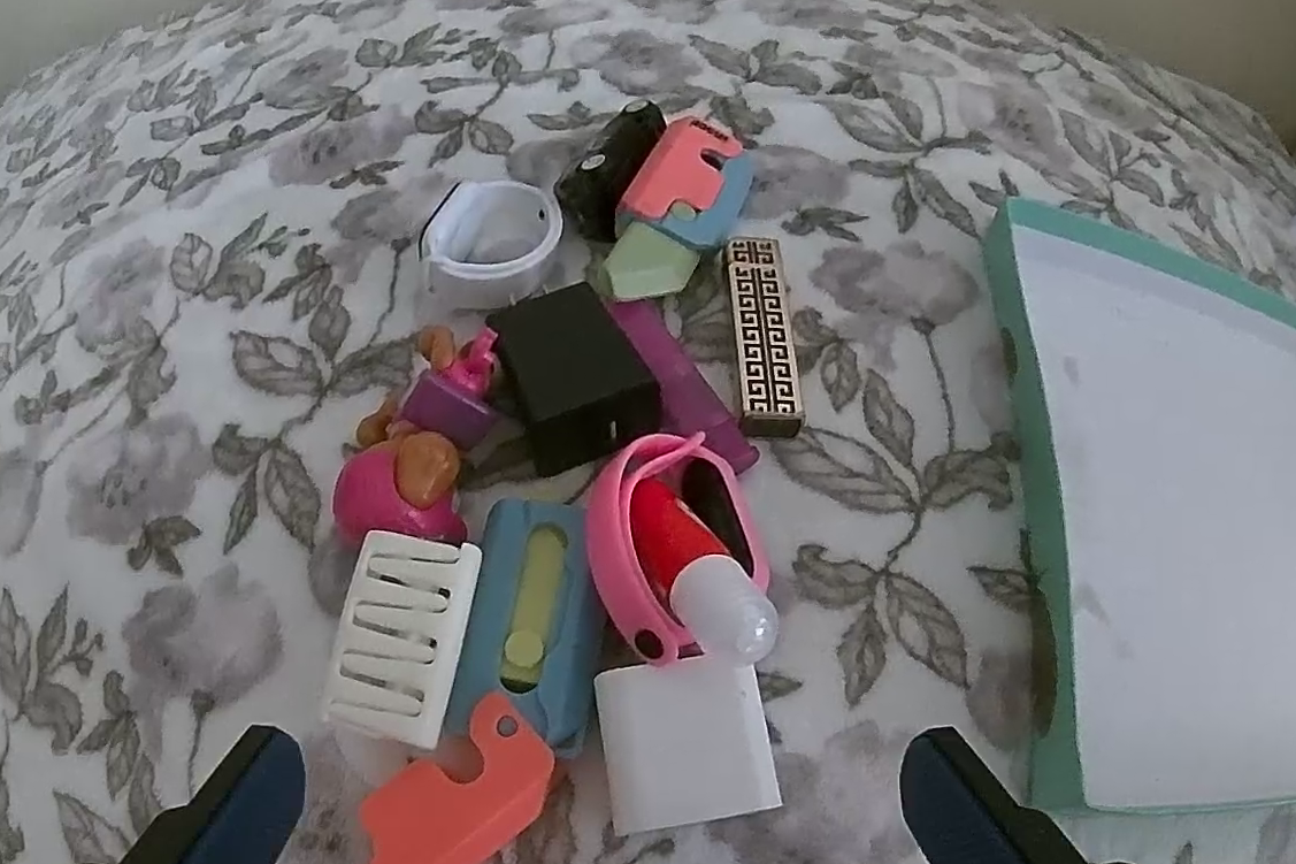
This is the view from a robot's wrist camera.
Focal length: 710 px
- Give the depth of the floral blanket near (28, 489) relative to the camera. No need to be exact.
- 10 inches.
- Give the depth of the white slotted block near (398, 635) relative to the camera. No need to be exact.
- 7 inches.
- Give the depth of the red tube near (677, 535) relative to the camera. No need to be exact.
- 7 inches.
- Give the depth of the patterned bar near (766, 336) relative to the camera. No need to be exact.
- 9 inches.
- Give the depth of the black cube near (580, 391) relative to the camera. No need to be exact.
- 8 inches.
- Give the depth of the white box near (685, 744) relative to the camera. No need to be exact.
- 7 inches.
